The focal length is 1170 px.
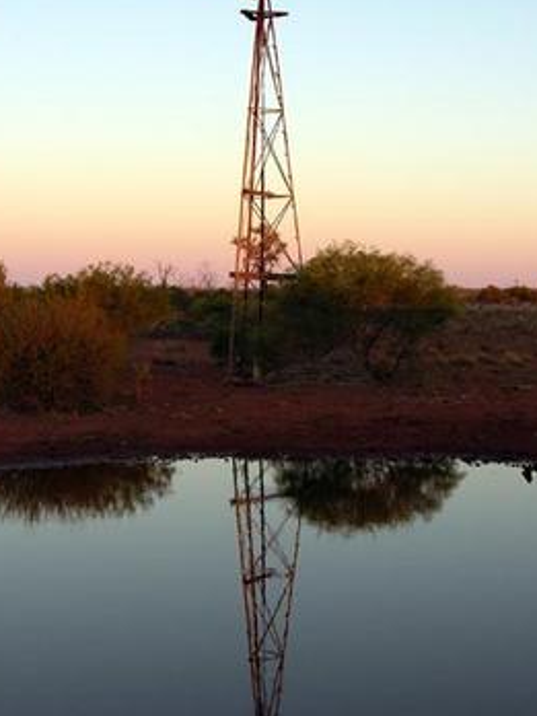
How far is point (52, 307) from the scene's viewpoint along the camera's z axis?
2782cm

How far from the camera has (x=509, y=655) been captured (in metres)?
9.80

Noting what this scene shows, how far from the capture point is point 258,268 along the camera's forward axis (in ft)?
96.9

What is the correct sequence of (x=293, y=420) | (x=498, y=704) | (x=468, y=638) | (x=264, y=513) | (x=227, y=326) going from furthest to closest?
1. (x=227, y=326)
2. (x=293, y=420)
3. (x=264, y=513)
4. (x=468, y=638)
5. (x=498, y=704)

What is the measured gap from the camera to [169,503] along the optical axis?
17.0m

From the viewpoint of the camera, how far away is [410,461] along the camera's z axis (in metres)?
20.5

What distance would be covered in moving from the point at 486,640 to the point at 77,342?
18.1 meters

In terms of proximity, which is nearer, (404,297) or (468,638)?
(468,638)

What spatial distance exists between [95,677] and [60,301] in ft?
65.3

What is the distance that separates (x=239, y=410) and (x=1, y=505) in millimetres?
9975

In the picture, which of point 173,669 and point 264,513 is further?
point 264,513

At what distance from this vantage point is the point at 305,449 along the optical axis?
69.8 feet

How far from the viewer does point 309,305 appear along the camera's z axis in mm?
32206

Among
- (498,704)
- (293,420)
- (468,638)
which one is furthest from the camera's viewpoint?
(293,420)

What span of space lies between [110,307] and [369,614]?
2737 centimetres

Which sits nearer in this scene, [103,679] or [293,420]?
[103,679]

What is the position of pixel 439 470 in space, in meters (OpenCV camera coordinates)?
(2.86, 1.88, 19.61)

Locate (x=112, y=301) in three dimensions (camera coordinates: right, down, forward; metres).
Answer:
(-4.99, -1.80, 37.42)

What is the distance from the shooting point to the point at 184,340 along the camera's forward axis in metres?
48.7

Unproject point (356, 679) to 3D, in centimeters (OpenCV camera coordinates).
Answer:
(70, 254, 924)

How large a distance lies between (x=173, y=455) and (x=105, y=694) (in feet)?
40.0

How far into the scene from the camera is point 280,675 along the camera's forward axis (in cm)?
936

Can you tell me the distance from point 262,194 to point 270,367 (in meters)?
6.01
